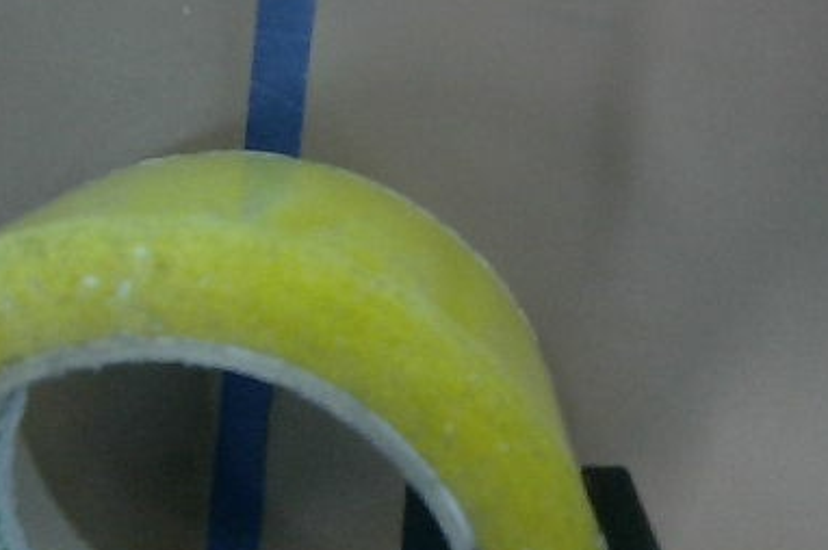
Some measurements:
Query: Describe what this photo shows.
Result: A large yellowish roll of tape fills the lower left of the view, partly cut off by the edges. It sits over a blue strip on a plain grey-brown surface. Something black shows at the bottom, behind the roll's right side.
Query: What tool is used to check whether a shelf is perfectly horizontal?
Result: A spirit level
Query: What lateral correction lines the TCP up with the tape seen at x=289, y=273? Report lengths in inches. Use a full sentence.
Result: The lateral offset of the tape seen at x=289, y=273 from the gripper fingertips is 1.1in left.
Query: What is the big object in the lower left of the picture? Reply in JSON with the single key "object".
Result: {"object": "roll of tape"}
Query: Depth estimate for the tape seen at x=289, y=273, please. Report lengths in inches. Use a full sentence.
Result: From the lens, the tape seen at x=289, y=273 is about 4.5in away.
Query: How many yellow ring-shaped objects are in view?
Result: Just one
